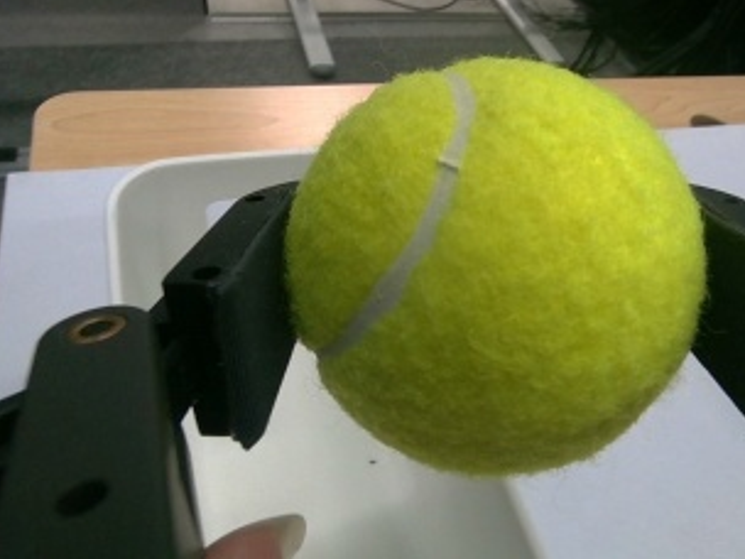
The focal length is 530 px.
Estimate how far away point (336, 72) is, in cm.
153.6
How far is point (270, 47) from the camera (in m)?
1.557
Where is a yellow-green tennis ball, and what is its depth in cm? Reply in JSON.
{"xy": [496, 241], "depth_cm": 5.6}
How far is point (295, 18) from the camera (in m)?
1.609
